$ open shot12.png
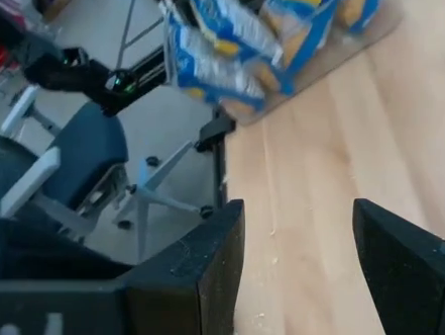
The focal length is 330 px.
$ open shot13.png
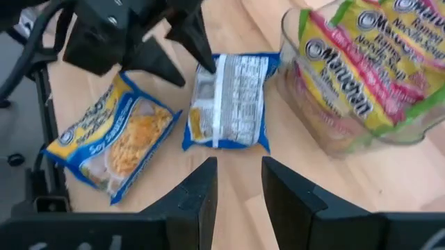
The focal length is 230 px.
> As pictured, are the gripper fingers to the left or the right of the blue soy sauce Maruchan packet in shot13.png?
Right.
